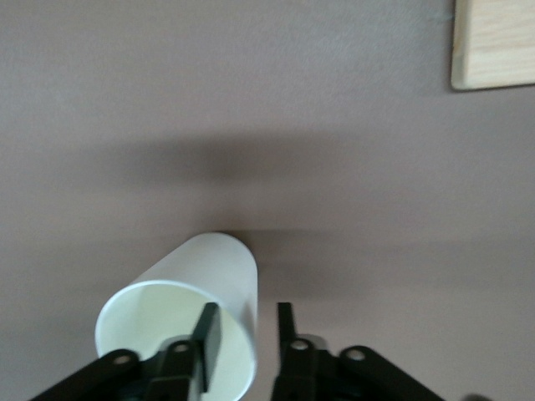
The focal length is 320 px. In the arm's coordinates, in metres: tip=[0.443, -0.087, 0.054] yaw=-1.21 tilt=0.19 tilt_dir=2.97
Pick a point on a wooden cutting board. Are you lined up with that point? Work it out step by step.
Wooden cutting board: at (495, 29)
Where the gripper would land: (248, 319)
Gap right in the picture ~ 0.120 m
Gap up in the picture ~ 0.141 m
Picture right, in the arm's axes = (cos(yaw), sin(yaw)) = (cos(-1.21), sin(-1.21)) = (0.353, -0.936)
Picture up, in the arm's axes = (-sin(yaw), cos(yaw)) = (0.936, 0.353)
Move = gap right * picture right + gap up * picture up = 0.120 * (0.353, -0.936) + 0.141 * (0.936, 0.353) = (0.174, -0.063) m
Target = tip + move = (0.443, -0.087) + (0.174, -0.063) = (0.617, -0.150) m
Length of the move = sqrt(0.174**2 + (-0.063)**2) = 0.185 m
Lined up (within 0.02 m)? 0.185 >= 0.02, so no
